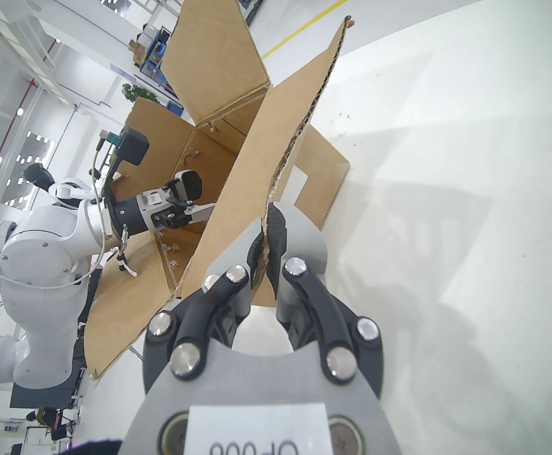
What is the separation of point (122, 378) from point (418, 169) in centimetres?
368.6

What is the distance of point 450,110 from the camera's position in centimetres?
21.3

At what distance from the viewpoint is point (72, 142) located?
5.730 meters

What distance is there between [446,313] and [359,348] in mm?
171

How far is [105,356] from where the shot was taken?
0.199 metres

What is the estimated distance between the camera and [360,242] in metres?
0.253

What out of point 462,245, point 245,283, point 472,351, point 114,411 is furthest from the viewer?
point 114,411

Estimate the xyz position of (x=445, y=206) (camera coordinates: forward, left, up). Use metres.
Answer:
(0.194, -0.179, 0.016)

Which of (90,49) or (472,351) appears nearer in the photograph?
(472,351)

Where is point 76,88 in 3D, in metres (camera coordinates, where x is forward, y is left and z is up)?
(5.655, 5.479, 3.951)

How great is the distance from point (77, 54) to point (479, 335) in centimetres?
893.2

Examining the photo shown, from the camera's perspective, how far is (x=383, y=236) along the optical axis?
23.4 cm

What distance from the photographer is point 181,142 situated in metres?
0.407

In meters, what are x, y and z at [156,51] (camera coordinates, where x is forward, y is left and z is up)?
(5.053, 2.770, 4.406)

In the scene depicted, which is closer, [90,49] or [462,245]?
[462,245]

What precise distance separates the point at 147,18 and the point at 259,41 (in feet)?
13.552

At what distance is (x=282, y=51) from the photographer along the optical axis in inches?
88.81

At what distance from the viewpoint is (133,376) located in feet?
7.417

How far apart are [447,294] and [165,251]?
330 mm

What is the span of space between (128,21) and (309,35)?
19.786 ft

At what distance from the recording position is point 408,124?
0.249 m

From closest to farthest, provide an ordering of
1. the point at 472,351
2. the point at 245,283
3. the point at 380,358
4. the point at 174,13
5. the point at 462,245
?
1. the point at 380,358
2. the point at 245,283
3. the point at 472,351
4. the point at 462,245
5. the point at 174,13

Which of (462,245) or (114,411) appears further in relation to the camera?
(114,411)
